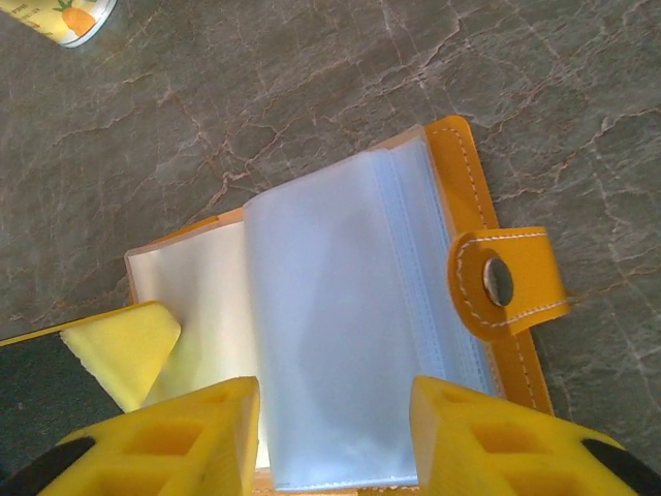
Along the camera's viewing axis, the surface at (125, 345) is 133 millimetres out.
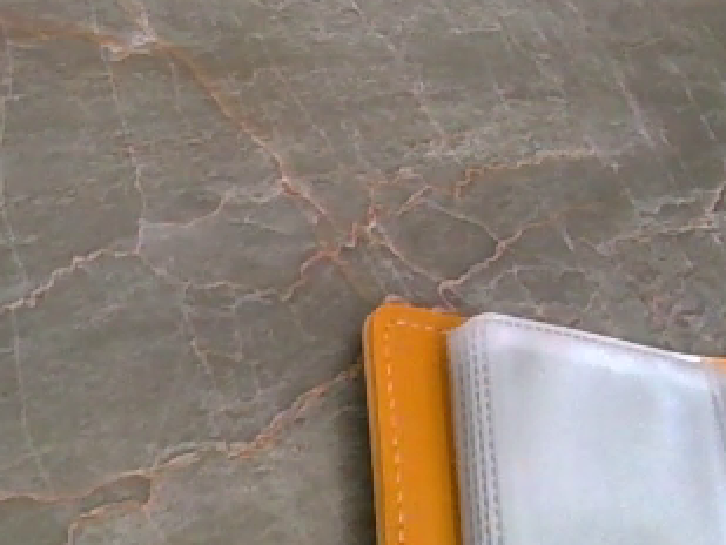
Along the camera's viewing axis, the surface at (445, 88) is 193 millimetres out.
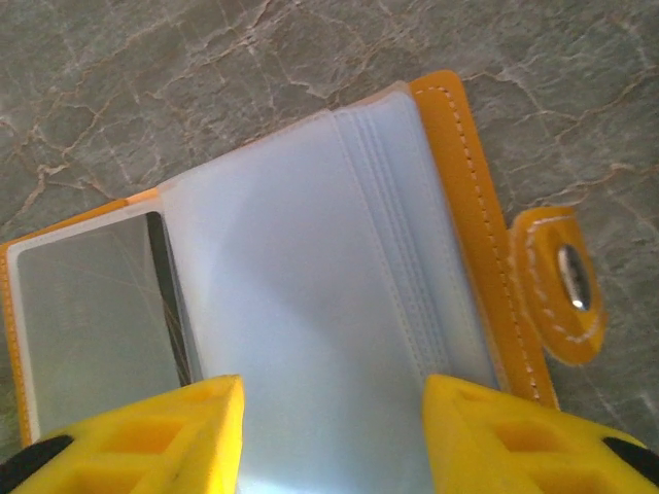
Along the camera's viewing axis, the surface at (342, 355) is 98 millimetres out.
